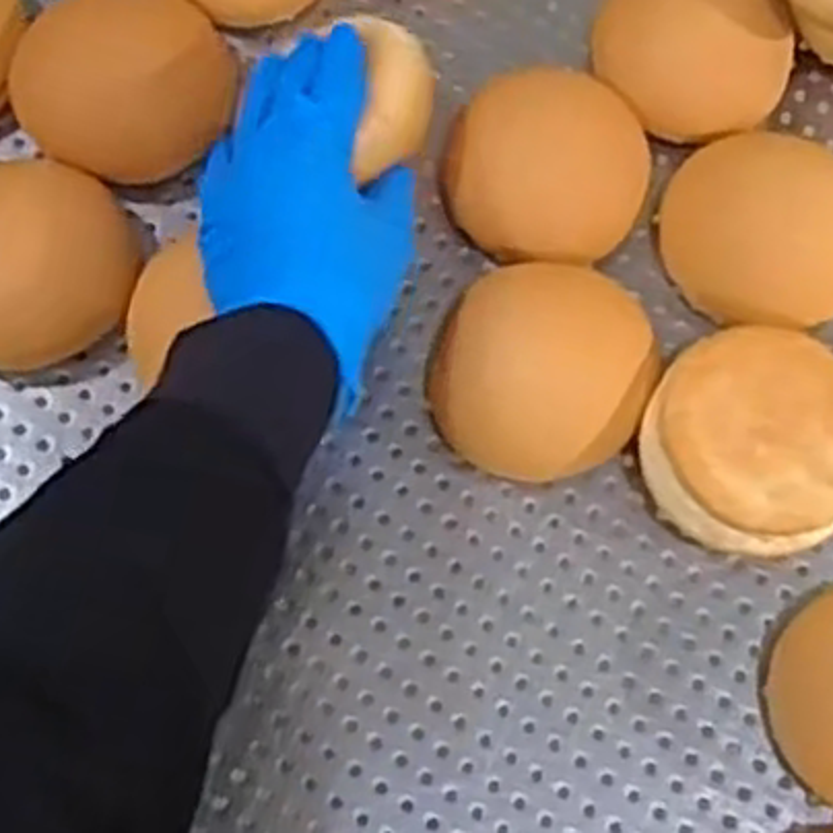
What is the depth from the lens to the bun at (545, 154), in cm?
65.8
